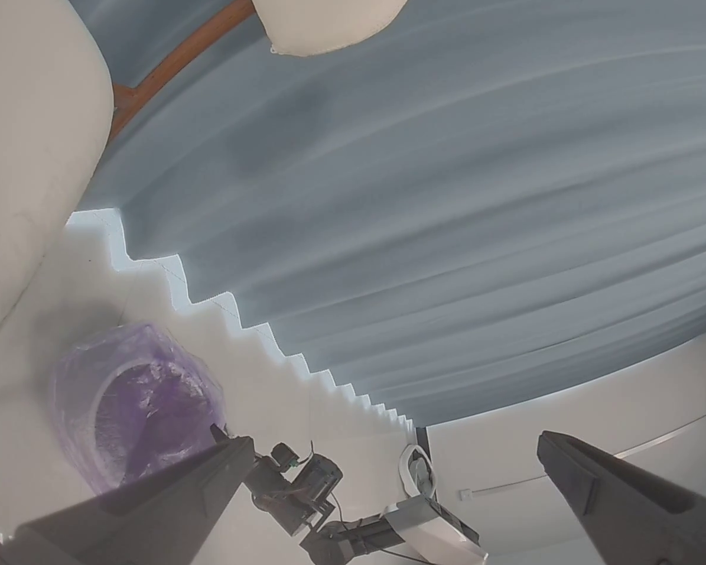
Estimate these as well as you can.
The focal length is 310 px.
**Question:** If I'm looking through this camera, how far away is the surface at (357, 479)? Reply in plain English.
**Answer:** About 128.0 cm.

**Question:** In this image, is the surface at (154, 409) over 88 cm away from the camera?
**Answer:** no

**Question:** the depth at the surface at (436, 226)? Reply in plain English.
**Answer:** About 72.4 cm.

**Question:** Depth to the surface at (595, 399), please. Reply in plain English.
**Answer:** Maybe 182.7 cm.

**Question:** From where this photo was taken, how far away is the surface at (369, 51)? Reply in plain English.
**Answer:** Estimated at 40.9 cm.

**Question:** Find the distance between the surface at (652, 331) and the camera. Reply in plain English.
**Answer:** Roughly 126.1 cm from the viewpoint.

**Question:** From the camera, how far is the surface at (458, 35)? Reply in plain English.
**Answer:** 36.6 cm.

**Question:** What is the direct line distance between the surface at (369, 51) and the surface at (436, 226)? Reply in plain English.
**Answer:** About 42.6 cm.

